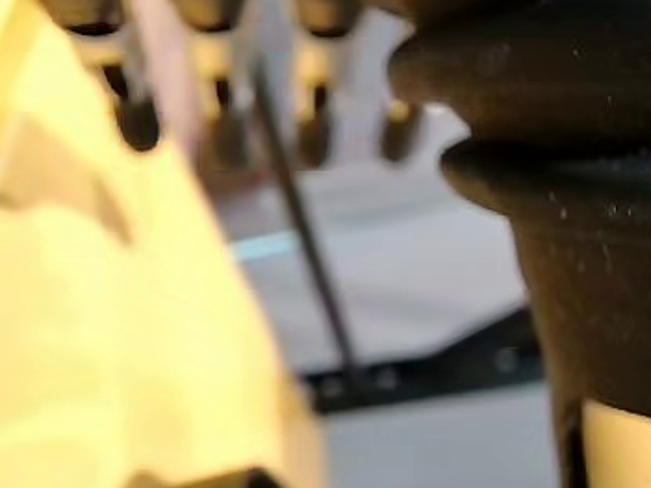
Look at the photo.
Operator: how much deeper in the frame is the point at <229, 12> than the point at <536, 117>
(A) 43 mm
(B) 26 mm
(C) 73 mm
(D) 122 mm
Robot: A
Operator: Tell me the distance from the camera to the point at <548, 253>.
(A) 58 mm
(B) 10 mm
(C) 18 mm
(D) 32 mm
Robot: A
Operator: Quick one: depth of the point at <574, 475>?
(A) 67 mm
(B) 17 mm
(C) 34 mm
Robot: A
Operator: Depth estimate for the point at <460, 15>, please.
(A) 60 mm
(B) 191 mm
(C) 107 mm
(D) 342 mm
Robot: A
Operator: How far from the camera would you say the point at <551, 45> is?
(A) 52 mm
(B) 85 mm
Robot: A
